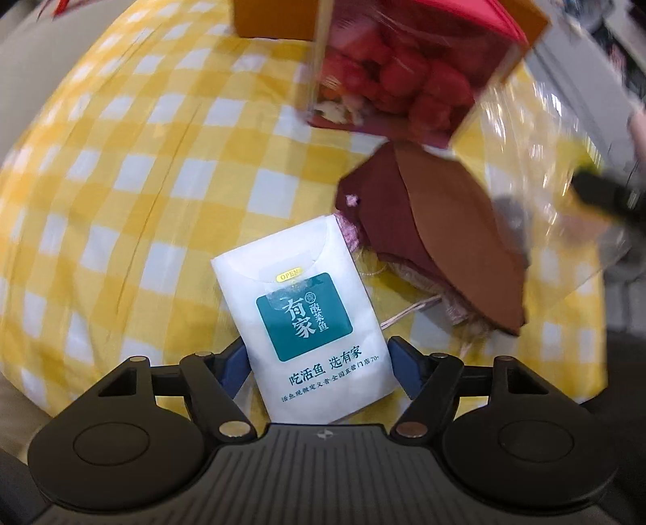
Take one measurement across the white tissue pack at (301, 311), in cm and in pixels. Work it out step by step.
Physical size ≈ 9.0 cm
Edges: (272, 235), (342, 417)
Size in the image = √((342 − 272)² + (417 − 235)²) = 195 px
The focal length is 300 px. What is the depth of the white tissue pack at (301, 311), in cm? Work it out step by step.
Distance = focal length × physical size ÷ size in the image = 300 × 9.0 ÷ 195 = 13.8 cm
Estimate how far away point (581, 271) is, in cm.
20.3
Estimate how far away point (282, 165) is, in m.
0.189
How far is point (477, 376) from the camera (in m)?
0.083
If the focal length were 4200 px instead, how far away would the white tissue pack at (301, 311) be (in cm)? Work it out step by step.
Distance = focal length × physical size ÷ size in the image = 4200 × 9.0 ÷ 195 = 193.8 cm
